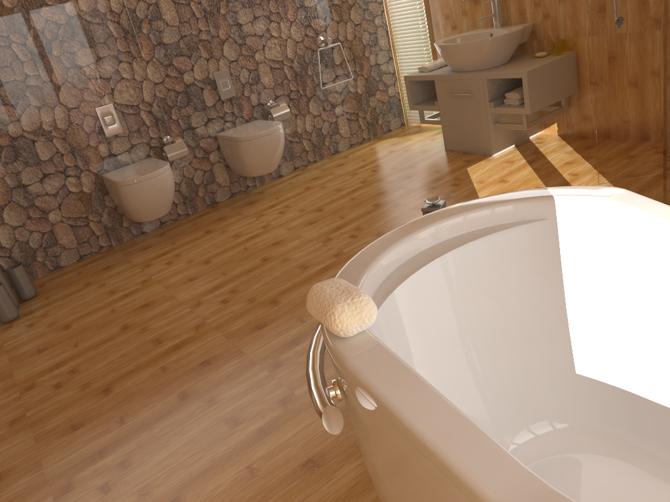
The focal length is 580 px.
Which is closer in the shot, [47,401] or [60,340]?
[47,401]

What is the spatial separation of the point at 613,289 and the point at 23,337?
289 cm

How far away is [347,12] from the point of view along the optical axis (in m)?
4.77

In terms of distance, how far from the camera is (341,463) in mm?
1754

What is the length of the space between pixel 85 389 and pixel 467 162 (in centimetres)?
280

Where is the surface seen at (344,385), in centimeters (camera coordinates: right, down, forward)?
(2, 26, 110)

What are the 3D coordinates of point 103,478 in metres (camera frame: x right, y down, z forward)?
(-0.77, 0.76, 1.93)

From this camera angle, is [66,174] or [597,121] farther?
[66,174]

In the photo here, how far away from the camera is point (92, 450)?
2083 millimetres

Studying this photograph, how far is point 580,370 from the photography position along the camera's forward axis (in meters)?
1.55

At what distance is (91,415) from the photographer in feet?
7.50

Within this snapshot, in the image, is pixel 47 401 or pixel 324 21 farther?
pixel 324 21

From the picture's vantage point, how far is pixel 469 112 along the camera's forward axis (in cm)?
404

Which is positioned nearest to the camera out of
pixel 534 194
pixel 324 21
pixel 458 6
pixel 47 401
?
pixel 534 194

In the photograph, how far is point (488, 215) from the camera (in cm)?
150

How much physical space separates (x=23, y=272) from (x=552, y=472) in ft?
10.5

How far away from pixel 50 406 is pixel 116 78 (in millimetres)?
2337

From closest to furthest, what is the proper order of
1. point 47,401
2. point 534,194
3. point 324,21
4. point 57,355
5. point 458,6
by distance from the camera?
1. point 534,194
2. point 47,401
3. point 57,355
4. point 458,6
5. point 324,21

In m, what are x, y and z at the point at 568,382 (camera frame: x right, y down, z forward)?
(0.63, 0.35, 1.57)

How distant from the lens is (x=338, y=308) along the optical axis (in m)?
1.06

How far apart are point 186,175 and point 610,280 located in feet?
11.2

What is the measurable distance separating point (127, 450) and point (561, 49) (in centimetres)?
342

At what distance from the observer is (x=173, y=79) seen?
4092 millimetres
